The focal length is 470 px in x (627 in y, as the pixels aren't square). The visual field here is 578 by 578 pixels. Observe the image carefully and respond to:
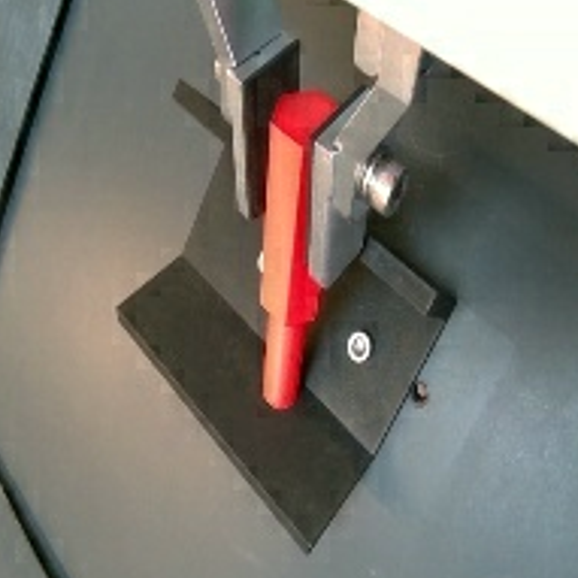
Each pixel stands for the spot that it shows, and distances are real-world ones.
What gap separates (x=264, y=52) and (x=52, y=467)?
25.0 cm

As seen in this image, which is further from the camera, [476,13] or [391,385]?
[391,385]

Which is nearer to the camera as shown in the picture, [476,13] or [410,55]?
[476,13]

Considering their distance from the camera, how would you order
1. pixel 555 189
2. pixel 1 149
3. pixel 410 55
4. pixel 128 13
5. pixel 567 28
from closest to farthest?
pixel 567 28 → pixel 410 55 → pixel 555 189 → pixel 128 13 → pixel 1 149

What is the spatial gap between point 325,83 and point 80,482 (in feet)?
0.724

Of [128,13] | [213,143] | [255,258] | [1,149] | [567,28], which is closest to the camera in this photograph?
[567,28]

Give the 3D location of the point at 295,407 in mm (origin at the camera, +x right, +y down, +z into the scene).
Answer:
(3, 38, 200)

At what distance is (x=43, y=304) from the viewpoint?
29.6 cm

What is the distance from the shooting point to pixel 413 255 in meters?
0.196

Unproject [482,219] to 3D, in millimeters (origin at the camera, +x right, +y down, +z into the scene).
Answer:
(74, -20, 184)

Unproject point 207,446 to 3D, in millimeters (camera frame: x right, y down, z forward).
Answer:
(-42, 60, 237)

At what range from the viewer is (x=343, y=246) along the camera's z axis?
13.9 cm

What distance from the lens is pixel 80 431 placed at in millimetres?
278

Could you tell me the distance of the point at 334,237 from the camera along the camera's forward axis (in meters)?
0.134

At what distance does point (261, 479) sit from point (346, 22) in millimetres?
152

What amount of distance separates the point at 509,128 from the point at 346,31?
77 mm

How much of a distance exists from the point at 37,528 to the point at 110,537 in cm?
6.6

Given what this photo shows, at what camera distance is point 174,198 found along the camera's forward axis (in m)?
0.252

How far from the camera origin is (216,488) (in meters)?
0.233

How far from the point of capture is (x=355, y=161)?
113mm

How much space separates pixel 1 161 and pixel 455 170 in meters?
0.278

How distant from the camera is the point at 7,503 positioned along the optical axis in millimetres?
297

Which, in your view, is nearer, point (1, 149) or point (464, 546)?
point (464, 546)
